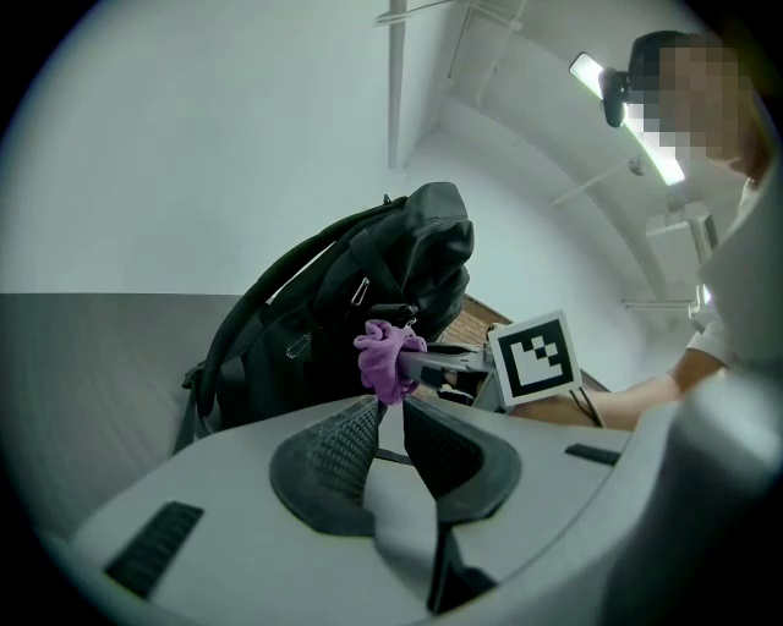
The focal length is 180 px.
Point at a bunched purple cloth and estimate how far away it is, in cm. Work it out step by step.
Pixel: (385, 355)
Edges: (362, 384), (414, 332)
Apparent span = √((414 - 362)² + (384 - 332)²) = 74 px
Physical span ≈ 8.5 cm
Depth = focal length · physical span / apparent span = 180 · 8.5 / 74 = 20.7 cm
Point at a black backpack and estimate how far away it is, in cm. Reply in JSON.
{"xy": [344, 305], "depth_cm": 19.2}
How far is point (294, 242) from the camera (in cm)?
84.3
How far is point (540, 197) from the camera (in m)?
1.660
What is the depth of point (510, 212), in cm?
168.8
